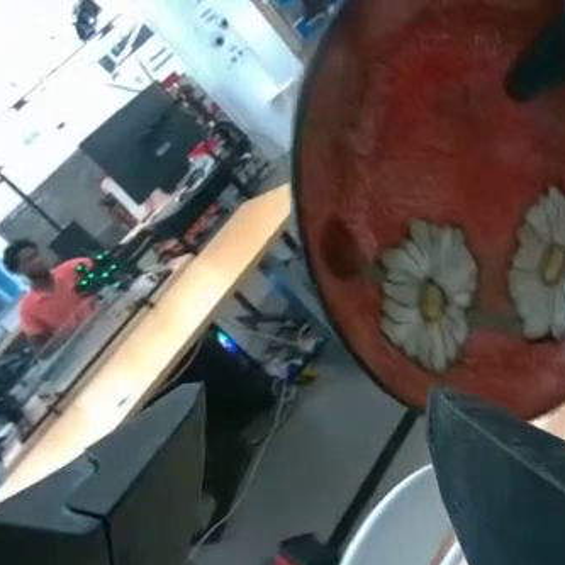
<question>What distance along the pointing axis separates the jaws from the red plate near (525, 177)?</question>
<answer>Roughly 18.1 centimetres ahead of the tips.</answer>
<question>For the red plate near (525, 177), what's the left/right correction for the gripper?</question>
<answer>11.7 centimetres right.</answer>
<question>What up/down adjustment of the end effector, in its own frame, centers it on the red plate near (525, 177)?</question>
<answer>It's 2.5 centimetres up in the gripper's frame.</answer>
